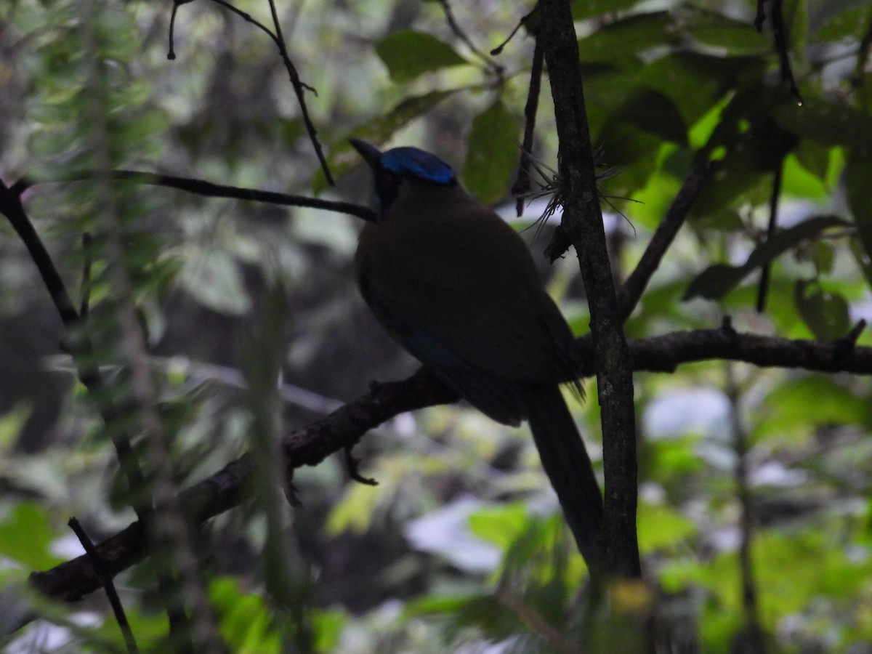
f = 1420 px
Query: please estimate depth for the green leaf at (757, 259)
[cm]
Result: roughly 65 cm
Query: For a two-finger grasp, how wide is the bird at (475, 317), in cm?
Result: roughly 9 cm
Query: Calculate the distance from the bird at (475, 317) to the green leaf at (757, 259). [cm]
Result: roughly 25 cm
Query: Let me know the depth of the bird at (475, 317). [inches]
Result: roughly 34 in
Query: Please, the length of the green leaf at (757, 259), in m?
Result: roughly 0.08 m
